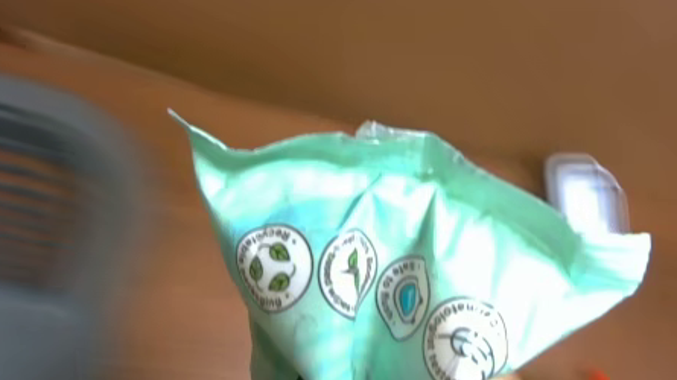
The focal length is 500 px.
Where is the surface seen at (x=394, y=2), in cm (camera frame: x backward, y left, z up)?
(-52.2, -5.9, 19.4)

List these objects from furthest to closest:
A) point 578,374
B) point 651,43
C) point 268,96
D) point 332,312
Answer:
point 268,96 → point 578,374 → point 651,43 → point 332,312

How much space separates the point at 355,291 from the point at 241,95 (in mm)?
604

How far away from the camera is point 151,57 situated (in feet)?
2.074

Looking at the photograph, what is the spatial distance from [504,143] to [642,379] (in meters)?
0.348

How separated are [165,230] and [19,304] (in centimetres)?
14.8

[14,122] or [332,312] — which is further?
[14,122]

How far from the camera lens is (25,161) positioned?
54.5 centimetres

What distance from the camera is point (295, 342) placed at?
0.076 metres

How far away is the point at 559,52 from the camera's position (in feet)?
1.767

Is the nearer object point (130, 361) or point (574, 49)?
point (130, 361)

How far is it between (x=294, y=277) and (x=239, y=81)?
60.0 cm

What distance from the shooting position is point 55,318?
0.450m

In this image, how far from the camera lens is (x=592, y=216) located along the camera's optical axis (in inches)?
23.18

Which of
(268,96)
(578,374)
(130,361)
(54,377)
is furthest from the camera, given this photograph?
(268,96)

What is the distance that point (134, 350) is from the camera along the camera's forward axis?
474mm

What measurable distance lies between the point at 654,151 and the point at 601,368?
0.299 metres

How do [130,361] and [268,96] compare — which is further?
[268,96]

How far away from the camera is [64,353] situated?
1.425 ft

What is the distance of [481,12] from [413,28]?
0.073m

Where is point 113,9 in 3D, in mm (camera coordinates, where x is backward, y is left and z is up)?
(-583, 253, 202)

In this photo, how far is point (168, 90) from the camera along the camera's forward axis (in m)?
0.633

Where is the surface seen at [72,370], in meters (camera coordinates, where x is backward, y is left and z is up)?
(-0.437, 0.233, -0.159)
